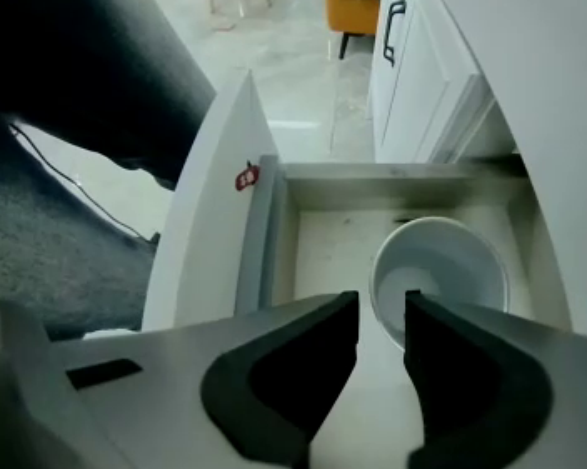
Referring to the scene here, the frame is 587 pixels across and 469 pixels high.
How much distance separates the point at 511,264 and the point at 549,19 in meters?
0.211

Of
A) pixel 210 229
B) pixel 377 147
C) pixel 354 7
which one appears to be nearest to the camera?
pixel 210 229

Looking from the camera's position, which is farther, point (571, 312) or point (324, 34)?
point (324, 34)

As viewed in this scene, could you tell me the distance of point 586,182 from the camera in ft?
0.143

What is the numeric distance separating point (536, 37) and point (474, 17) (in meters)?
0.072

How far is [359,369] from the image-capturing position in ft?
0.651

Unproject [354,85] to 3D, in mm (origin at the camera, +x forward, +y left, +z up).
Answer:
(941, -238, 646)

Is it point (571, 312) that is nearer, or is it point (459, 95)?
point (571, 312)

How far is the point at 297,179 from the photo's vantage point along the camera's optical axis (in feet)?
0.627

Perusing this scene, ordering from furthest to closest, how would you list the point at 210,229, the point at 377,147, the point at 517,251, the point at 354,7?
1. the point at 354,7
2. the point at 377,147
3. the point at 517,251
4. the point at 210,229

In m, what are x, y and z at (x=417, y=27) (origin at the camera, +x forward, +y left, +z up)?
(0.205, -0.136, 0.248)

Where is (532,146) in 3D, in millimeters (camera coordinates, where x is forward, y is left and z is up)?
(68, -99, 33)

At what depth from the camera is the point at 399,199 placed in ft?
0.670

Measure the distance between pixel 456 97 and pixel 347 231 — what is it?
0.495ft

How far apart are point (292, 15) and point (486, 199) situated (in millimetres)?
1668

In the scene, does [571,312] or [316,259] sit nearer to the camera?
[571,312]

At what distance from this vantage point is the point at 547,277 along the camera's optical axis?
0.139 m

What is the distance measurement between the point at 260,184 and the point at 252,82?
0.067 meters

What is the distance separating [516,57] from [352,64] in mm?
1181

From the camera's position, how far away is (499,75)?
8.0 centimetres

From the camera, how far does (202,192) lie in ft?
0.371

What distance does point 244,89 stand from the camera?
136 millimetres

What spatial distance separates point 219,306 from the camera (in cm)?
13.2
